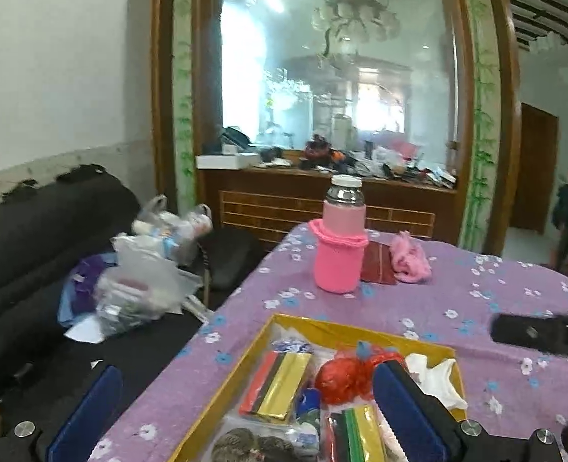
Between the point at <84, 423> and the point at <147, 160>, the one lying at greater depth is the point at <147, 160>.
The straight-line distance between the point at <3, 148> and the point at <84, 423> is 131.6 centimetres.
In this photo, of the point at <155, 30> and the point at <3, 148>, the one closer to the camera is the point at <3, 148>.
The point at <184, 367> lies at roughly 30.7 centimetres from the camera.
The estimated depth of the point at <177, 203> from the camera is 166.2 centimetres.
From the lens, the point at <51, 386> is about 55.6 centimetres away.
